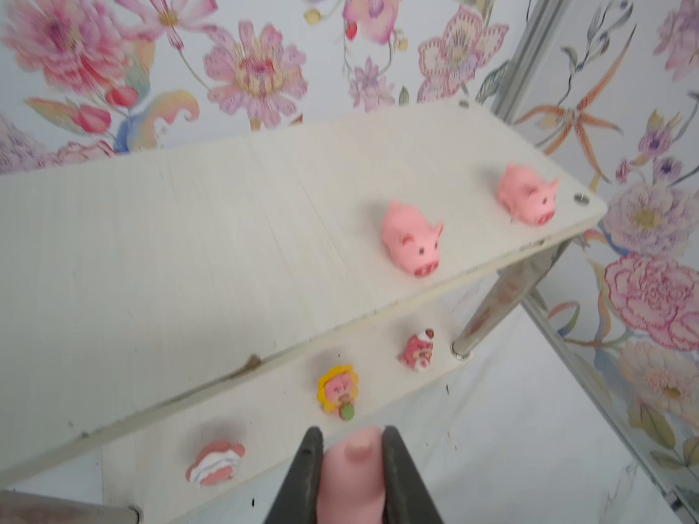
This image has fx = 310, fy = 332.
The horizontal direction the white-pink toy must move in the image to reach the pink pig is right.
Along the camera's depth axis, the white-pink toy relative to the pink pig is farther.
